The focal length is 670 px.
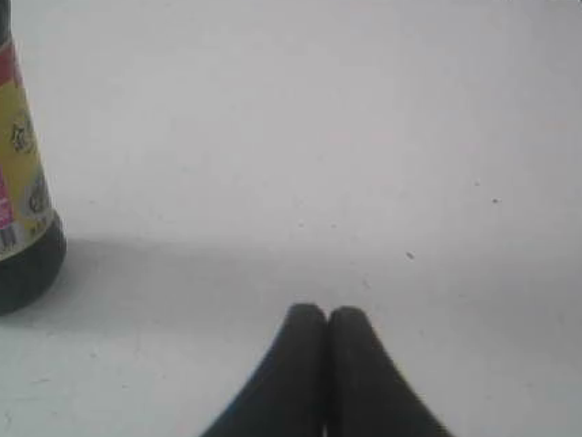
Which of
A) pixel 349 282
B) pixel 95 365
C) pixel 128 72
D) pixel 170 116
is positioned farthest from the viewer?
pixel 128 72

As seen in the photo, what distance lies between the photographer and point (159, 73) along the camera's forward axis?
52.1 centimetres

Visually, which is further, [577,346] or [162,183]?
[162,183]

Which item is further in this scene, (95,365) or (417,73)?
(417,73)

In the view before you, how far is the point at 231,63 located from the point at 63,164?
0.566 feet

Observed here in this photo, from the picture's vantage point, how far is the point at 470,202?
401 millimetres

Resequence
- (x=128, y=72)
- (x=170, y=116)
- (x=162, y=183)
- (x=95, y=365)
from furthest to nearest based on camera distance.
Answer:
(x=128, y=72) > (x=170, y=116) > (x=162, y=183) > (x=95, y=365)

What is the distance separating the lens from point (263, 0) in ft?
2.10

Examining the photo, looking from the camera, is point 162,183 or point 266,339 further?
point 162,183

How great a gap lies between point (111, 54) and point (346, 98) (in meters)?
0.20

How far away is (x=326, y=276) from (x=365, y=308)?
0.03 metres

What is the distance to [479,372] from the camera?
306mm

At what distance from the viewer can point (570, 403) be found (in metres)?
0.29

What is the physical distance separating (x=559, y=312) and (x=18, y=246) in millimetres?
260

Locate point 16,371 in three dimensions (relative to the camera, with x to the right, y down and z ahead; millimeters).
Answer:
(-119, 66, 305)

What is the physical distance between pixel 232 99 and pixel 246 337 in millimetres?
224

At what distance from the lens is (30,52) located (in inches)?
21.40

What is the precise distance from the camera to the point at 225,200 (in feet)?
1.31

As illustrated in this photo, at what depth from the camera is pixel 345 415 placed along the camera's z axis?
84 mm

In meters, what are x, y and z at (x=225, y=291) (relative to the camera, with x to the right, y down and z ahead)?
(-0.033, 0.036, 0.343)

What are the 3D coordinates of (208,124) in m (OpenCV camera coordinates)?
(-0.057, -0.066, 0.464)

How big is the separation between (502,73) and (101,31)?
0.34 m

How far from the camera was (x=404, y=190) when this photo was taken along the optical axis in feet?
1.34
